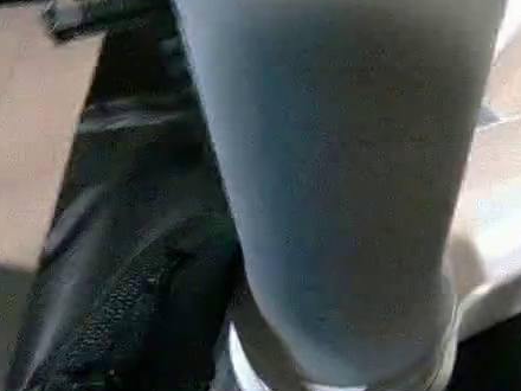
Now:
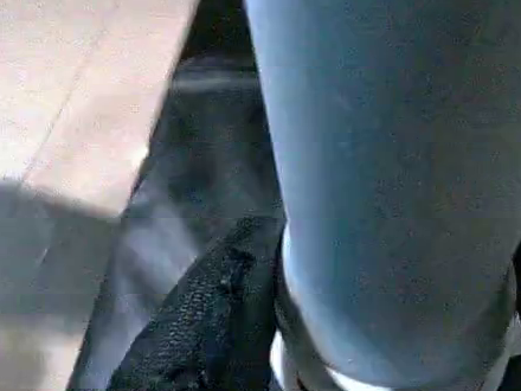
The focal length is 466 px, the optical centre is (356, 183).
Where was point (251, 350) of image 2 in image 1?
on the gripper
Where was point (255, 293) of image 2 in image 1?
on the gripper
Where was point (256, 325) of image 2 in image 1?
on the gripper
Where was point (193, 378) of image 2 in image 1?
on the gripper
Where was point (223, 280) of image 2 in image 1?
on the gripper
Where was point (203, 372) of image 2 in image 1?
on the gripper
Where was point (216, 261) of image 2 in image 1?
on the gripper
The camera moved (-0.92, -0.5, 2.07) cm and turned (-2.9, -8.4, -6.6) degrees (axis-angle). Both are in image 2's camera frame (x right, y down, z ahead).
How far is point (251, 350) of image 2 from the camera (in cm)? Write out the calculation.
Match in image 1: it moves with the camera, so can't triangulate
Estimated depth ≈ 7.6 cm
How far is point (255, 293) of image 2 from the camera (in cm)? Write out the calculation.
Match in image 1: it moves with the camera, so can't triangulate
Estimated depth ≈ 7.8 cm
